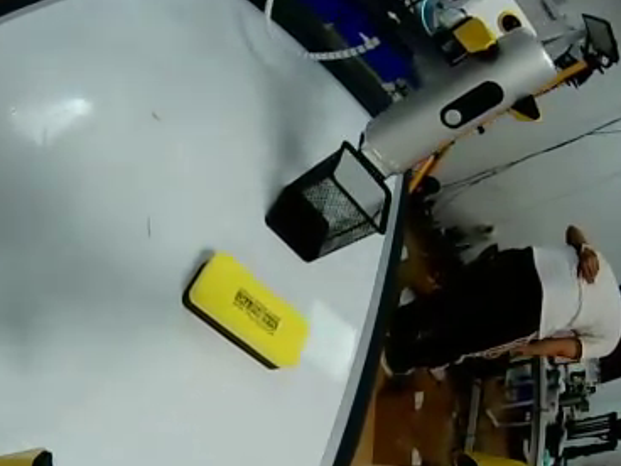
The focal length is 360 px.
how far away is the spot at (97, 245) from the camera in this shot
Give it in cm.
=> 23.3
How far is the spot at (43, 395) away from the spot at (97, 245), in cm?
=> 11.9
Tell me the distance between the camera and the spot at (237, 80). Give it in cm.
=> 44.9
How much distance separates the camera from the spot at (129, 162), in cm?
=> 28.3
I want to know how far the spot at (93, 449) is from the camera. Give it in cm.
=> 16.9
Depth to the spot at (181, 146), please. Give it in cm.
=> 33.2
